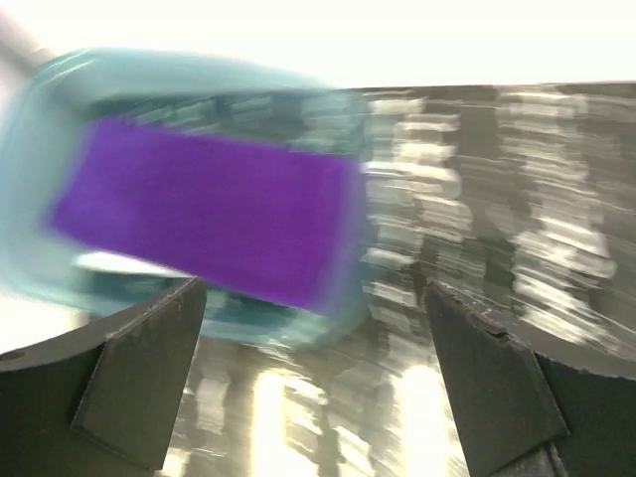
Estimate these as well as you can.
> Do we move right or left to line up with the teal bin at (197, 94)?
left
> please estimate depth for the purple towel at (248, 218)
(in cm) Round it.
37
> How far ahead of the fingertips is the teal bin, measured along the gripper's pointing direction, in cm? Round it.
33
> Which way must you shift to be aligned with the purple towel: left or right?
left
